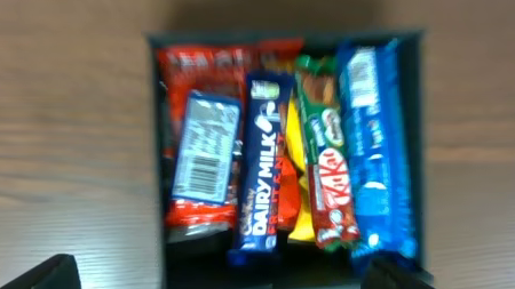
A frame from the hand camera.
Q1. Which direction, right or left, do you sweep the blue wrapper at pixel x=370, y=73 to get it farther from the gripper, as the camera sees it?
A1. right

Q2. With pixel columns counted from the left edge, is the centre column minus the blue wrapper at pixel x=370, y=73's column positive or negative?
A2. negative

